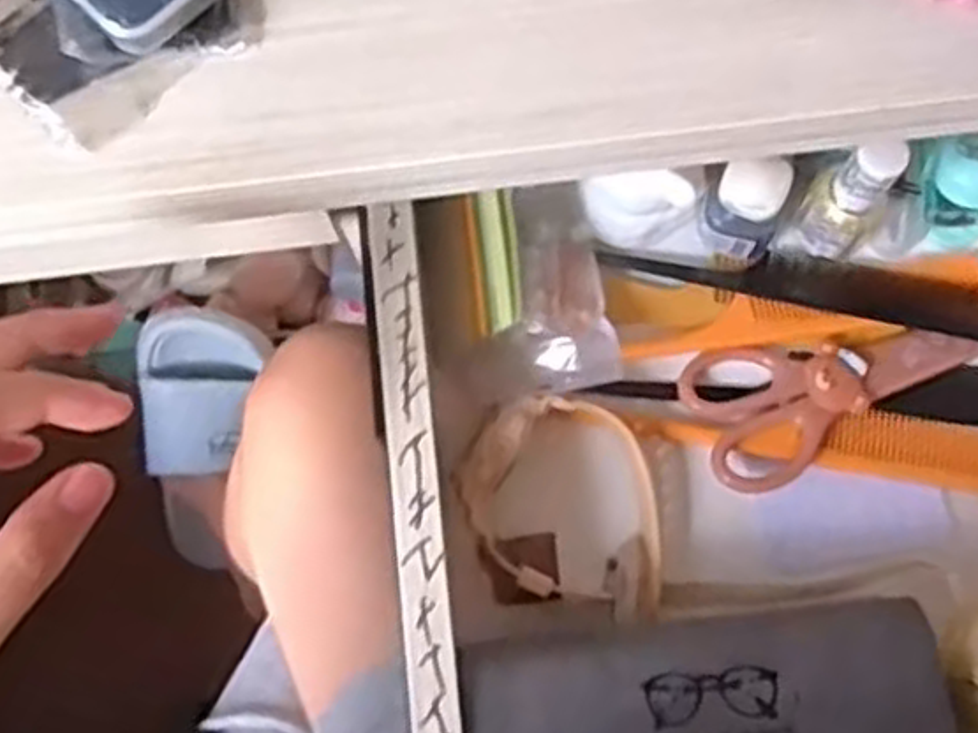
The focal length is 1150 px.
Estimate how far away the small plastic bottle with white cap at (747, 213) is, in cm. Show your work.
Endpoints: (763, 158), (721, 268)
Actual size ≈ 4.5 cm
Size in pixels = √((763 − 721)² + (268 − 158)²) = 118 px
Distance = focal length × actual size / size in pixels = 1150 × 4.5 / 118 = 43.9 cm
